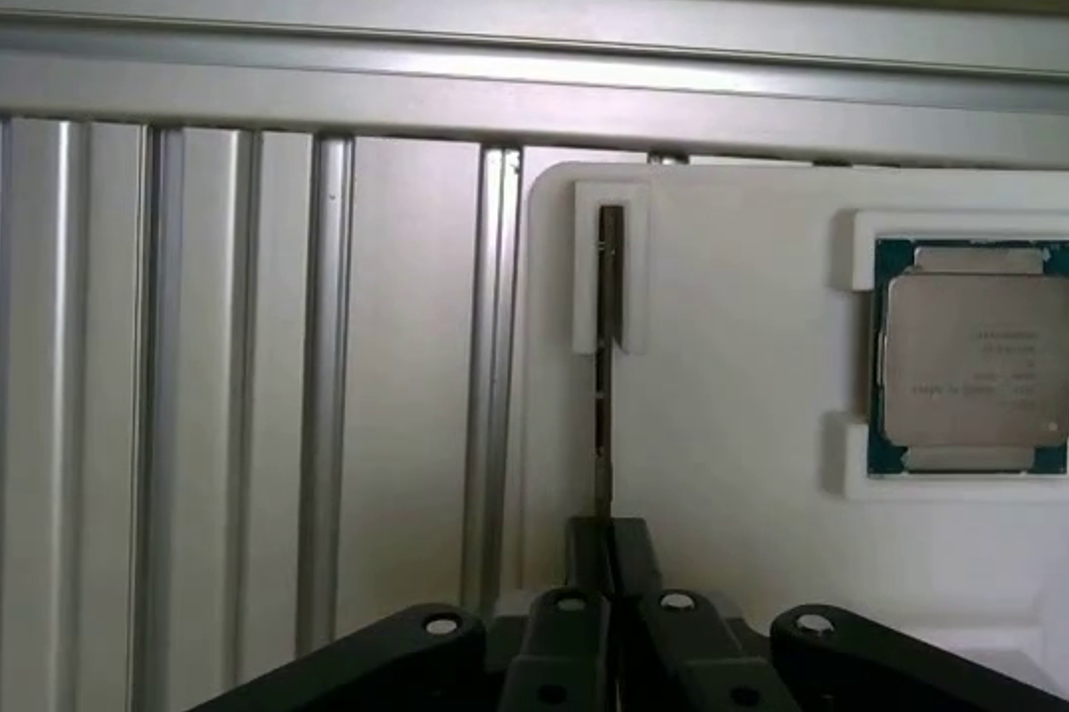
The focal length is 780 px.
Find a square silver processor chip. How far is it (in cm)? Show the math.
Location: (976, 344)
Edge pixels: (978, 274), (978, 447)
Span in pixels = 447 - 274 = 173 px
Actual span: about 3.8 cm
Depth = focal length * actual span / span in pixels = 780 * 3.8 / 173 = 17.1 cm
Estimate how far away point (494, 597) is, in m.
0.190
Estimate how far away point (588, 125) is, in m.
0.186
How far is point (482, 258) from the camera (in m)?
0.189
